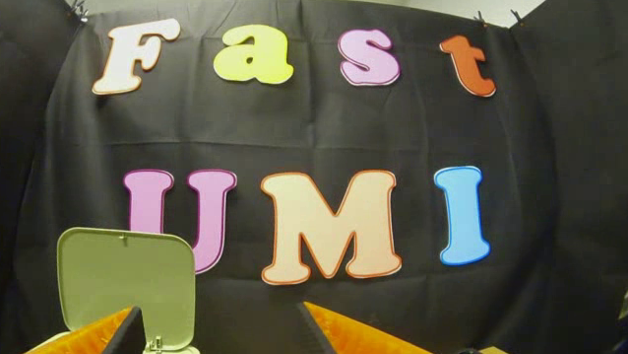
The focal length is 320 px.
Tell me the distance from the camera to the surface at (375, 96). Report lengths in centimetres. 87.2
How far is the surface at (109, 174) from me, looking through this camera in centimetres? 72.9
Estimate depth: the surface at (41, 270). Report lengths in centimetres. 61.7
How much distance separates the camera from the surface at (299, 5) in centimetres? 93.0
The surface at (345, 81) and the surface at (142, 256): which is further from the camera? surface at (345, 81)
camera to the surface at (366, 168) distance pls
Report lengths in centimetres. 81.9
